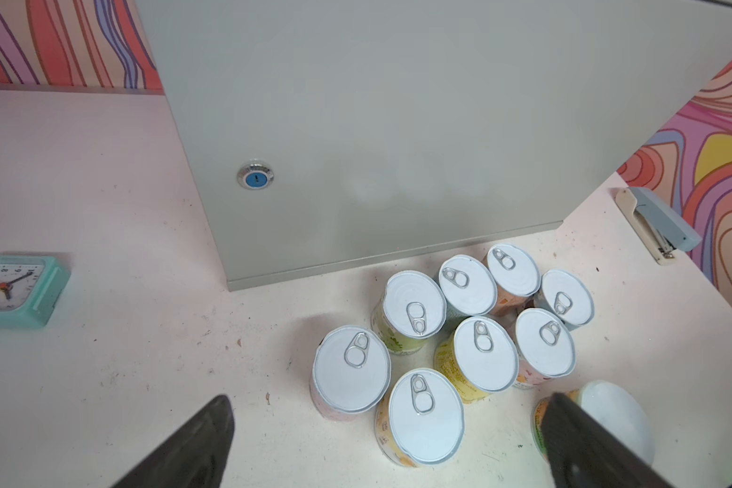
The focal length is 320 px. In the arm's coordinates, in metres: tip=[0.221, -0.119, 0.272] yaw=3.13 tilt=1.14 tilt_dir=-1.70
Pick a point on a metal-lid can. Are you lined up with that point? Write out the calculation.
Metal-lid can: pixel (476, 358)
Spot straight below the gripper: (312, 472)
Offset right in the picture ≈ 0.152 m
Offset up in the picture ≈ 0.090 m
Picture right, in the arm's axes = (cos(yaw), sin(yaw)) = (cos(3.13), sin(3.13)) = (-1.000, 0.012)
Picture up, in the arm's axes = (-sin(yaw), cos(yaw)) = (-0.012, -1.000)
Move = offset right × picture right + offset up × picture up = 0.152 × (-1.000, 0.012) + 0.090 × (-0.012, -1.000) = (-0.153, -0.088) m
Target = tip + move = (0.221, -0.119) + (-0.153, -0.088) = (0.068, -0.207) m
Length of the move = √((-0.153)² + (-0.088)²) = 0.177 m
Lined up (within 0.02 m)? 0.177 ≥ 0.02, so no
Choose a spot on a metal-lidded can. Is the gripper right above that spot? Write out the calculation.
Metal-lidded can: pixel (419, 421)
Spot straight below the gripper: (312, 472)
Offset right in the picture ≈ 0.087 m
Offset up in the picture ≈ 0.033 m
Picture right, in the arm's axes = (cos(yaw), sin(yaw)) = (cos(3.13), sin(3.13)) = (-1.000, 0.012)
Picture up, in the arm's axes = (-sin(yaw), cos(yaw)) = (-0.012, -1.000)
Move = offset right × picture right + offset up × picture up = 0.087 × (-1.000, 0.012) + 0.033 × (-0.012, -1.000) = (-0.087, -0.032) m
Target = tip + move = (0.221, -0.119) + (-0.087, -0.032) = (0.134, -0.151) m
Length of the move = √((-0.087)² + (-0.032)²) = 0.093 m
Lined up (within 0.02 m)? 0.093 ≥ 0.02, so no
